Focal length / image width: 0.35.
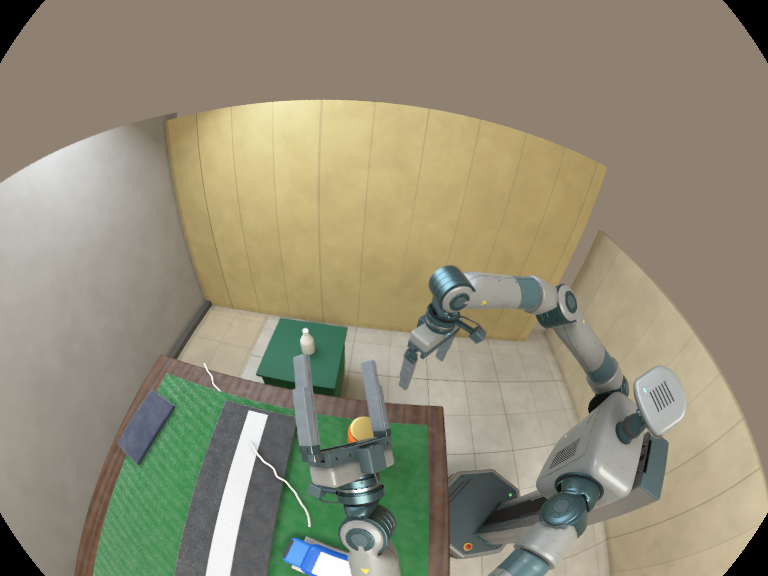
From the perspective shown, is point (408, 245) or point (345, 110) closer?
point (345, 110)

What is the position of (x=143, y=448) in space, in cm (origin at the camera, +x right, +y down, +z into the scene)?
(-97.9, 65.4, 63.3)

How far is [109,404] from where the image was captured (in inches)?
40.35

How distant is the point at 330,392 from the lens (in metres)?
1.437

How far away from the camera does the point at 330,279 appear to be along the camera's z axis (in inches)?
83.68

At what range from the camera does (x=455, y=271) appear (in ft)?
1.566

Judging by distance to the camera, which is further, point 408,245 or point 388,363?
point 388,363

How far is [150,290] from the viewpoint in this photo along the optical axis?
154.1cm

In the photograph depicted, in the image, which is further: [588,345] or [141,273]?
[141,273]

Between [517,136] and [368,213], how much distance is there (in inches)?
44.20

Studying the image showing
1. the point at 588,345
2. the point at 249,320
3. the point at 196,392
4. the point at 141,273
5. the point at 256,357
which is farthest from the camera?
the point at 249,320

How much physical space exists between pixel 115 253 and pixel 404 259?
6.942 feet

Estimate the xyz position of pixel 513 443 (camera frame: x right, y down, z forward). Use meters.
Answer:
(0.973, 1.169, 1.618)

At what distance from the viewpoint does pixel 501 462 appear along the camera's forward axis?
1.501 meters

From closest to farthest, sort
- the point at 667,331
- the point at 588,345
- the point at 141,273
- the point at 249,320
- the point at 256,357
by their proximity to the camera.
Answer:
the point at 588,345, the point at 667,331, the point at 141,273, the point at 256,357, the point at 249,320

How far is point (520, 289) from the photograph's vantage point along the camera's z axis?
51.0 centimetres

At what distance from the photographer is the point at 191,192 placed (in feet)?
5.454

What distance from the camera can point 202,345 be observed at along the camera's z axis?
2001mm

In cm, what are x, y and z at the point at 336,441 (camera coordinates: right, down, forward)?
(-18.0, 58.1, 89.0)

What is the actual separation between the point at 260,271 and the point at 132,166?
1.384 m

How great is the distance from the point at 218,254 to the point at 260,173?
882mm

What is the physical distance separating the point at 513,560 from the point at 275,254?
2199mm

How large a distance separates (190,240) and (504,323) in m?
2.983
